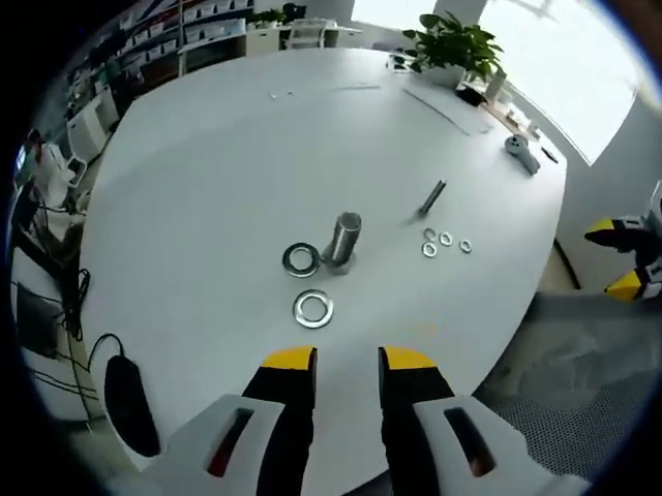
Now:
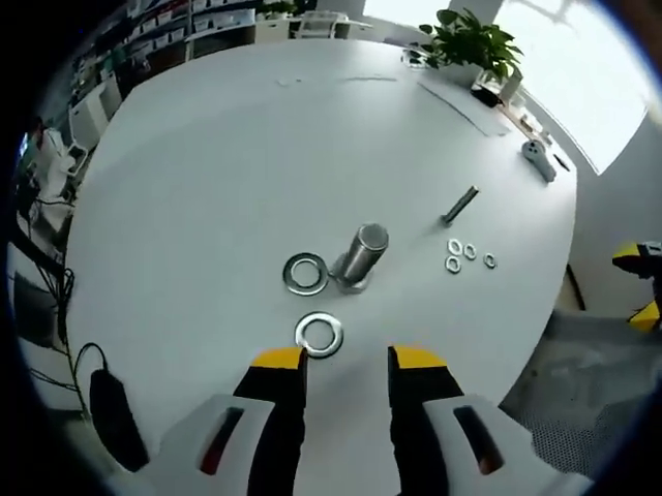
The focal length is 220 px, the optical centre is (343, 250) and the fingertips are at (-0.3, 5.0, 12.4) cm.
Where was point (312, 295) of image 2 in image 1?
[307, 276]
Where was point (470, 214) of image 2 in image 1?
[446, 206]
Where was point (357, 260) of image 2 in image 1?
[340, 243]
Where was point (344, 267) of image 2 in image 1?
[332, 250]
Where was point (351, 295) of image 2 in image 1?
[339, 275]
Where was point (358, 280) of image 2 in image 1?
[343, 262]
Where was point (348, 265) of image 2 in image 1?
[334, 248]
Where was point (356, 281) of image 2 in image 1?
[342, 263]
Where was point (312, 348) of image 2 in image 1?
[307, 321]
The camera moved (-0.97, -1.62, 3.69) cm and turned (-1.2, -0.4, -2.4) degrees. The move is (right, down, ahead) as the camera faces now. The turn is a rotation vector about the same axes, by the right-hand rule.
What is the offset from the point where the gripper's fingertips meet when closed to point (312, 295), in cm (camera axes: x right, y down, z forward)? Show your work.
Match in image 1: (307, 276)
Lens distortion: small
Without the rotation = (307, 276) rotated by (1.2, 0.4, 2.4) degrees = (308, 270)
Shift in y = 270 − 295 = -25 px
Pixels from centre = 270 − 250 = 20 px
Depth = (focal length × move down − pixels from centre × move ahead) ÷ shift = (220 × (-1.62) − 20 × 3.69) ÷ (-25) = (-356.4 − 73.8) ÷ (-25) = -430.2 ÷ (-25) = 17.2 cm
Right of the camera = (x − centre x) × depth ÷ focal length = (312 − 343) × 17.2 ÷ 220 = -2.4 cm
Down from the camera = (y − centre y) × depth ÷ focal length = (295 − 250) × 17.2 ÷ 220 = 3.5 cm
From the fingertips = (right, down, depth) − fingertips = (-2.4, 3.5, 17.2) − (-0.3, 5.0, 12.4) = (-2.1, -1.5, 4.8) cm
Is that point where the fingertips would close? no
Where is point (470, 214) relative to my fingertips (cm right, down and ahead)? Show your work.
Match in image 1: (446, 206)
Lens distortion: too large to triangulate
Estimated depth ≈ 24.3 cm
Right of the camera ≈ 16.1 cm
Down from the camera ≈ -4.6 cm
From the fingertips = (right, down, depth) − fingertips = (16.1, -4.6, 24.3) − (-0.3, 5.0, 12.4) = (16.4, -9.6, 11.9) cm
Is that point where the fingertips would close? no
